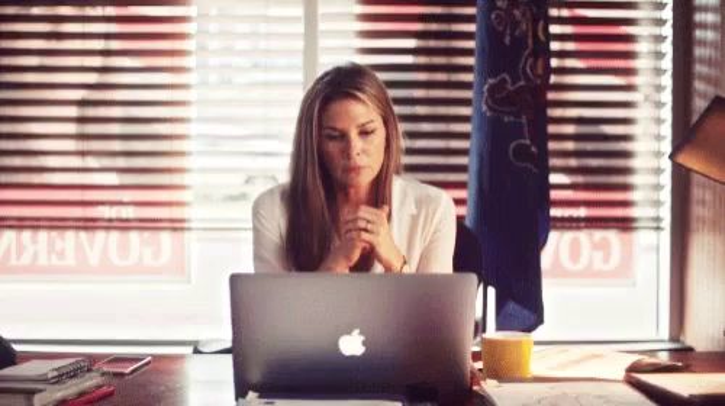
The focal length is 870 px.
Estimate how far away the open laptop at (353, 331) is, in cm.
131.9
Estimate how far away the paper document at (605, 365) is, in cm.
169.0
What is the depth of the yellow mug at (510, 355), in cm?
159.1
